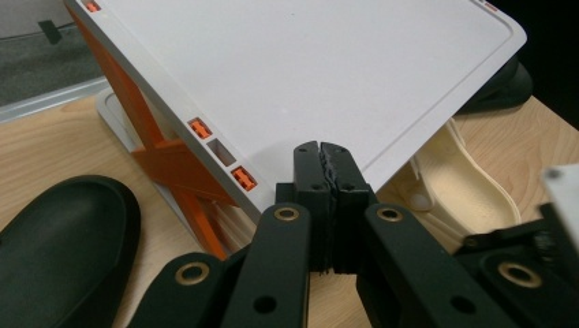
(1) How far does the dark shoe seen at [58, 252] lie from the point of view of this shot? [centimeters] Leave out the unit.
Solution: 21.2
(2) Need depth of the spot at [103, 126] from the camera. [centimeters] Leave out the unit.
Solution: 29.6
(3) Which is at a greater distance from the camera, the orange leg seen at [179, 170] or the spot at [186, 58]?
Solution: orange leg seen at [179, 170]
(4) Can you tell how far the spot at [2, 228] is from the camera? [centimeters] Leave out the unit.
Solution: 23.1
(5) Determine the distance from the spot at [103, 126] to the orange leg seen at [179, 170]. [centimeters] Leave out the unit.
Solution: 18.7
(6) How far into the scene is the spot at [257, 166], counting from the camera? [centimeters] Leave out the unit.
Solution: 11.2
